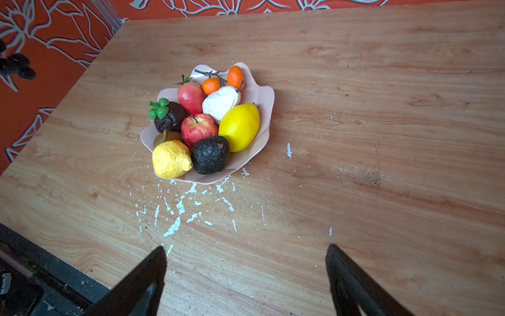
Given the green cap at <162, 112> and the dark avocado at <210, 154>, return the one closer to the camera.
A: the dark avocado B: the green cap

A

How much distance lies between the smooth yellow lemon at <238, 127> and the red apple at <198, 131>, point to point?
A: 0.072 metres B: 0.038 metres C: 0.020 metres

A

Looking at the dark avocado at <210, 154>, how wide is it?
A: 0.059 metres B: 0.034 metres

A

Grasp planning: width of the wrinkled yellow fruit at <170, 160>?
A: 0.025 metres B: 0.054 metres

B

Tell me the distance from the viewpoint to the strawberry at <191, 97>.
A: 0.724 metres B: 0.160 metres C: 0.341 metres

C

